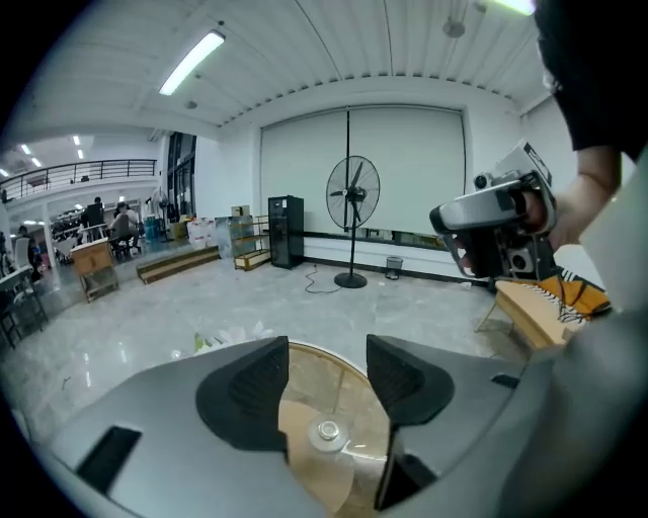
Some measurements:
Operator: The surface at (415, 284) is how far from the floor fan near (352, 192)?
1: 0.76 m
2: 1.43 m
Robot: 2
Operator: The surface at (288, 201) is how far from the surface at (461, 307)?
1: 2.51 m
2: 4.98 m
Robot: 1
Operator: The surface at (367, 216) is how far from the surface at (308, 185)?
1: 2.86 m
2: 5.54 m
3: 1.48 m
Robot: 3
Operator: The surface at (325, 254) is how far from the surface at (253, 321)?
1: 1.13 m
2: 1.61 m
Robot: 2
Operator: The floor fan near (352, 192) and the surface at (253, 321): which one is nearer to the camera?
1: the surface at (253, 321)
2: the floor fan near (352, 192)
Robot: 1
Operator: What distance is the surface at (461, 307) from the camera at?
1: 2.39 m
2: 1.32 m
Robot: 2
